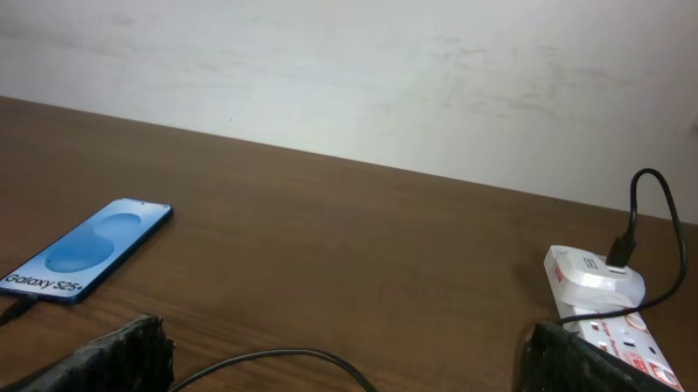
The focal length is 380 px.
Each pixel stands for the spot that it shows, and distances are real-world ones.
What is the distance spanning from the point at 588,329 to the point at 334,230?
26.9cm

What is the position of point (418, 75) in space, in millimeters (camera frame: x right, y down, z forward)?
(104, -180, 564)

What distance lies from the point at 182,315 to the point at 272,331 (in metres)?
0.08

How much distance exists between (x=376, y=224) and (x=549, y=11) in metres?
0.36

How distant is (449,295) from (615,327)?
139 millimetres

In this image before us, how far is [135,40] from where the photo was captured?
640mm

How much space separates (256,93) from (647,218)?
2.113 feet

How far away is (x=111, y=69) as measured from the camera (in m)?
0.67

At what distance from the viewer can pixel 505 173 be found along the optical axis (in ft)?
1.97

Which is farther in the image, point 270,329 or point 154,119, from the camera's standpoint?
point 154,119

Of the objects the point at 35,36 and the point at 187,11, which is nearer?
the point at 187,11

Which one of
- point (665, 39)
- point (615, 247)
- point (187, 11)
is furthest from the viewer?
point (187, 11)

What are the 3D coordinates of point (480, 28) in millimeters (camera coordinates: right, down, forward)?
(181, -231, 520)

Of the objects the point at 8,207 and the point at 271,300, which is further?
the point at 8,207

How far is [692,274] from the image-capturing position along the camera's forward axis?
44.9 cm

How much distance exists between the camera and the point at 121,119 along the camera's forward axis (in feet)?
2.31

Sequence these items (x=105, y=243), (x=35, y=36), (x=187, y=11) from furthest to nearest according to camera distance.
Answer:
(x=35, y=36)
(x=187, y=11)
(x=105, y=243)

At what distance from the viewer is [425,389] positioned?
0.913 feet

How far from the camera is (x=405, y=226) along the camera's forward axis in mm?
478

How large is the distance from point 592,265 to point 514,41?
330 millimetres

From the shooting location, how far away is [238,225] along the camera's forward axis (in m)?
0.44

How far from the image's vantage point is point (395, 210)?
20.15 inches

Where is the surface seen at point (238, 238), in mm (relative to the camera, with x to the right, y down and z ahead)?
(-122, 47, 420)
